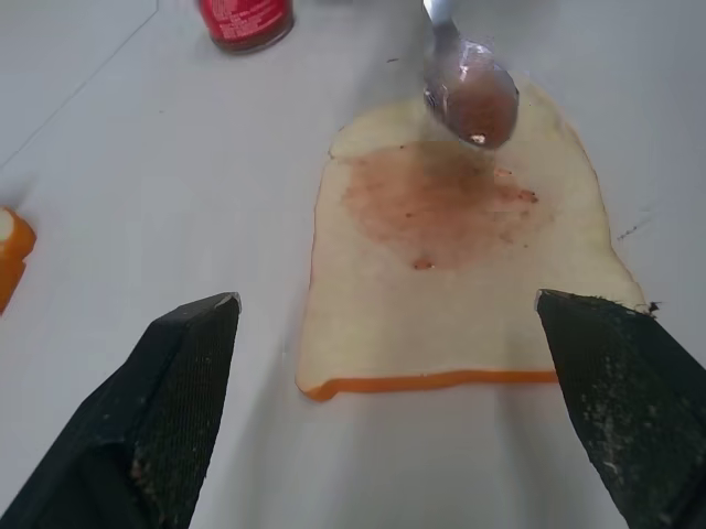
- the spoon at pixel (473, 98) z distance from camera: 0.137 meters
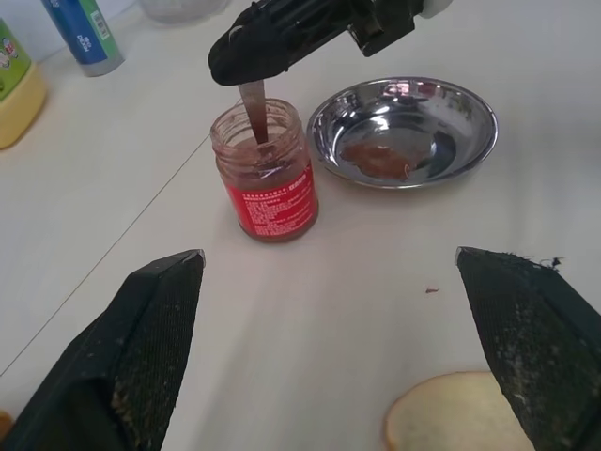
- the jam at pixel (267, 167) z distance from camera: 0.205 meters
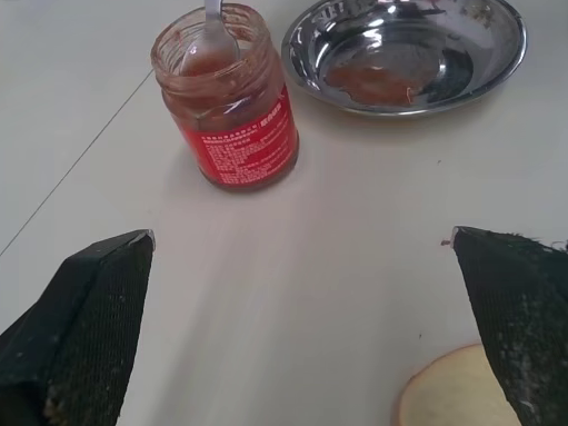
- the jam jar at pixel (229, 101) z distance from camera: 0.189 meters
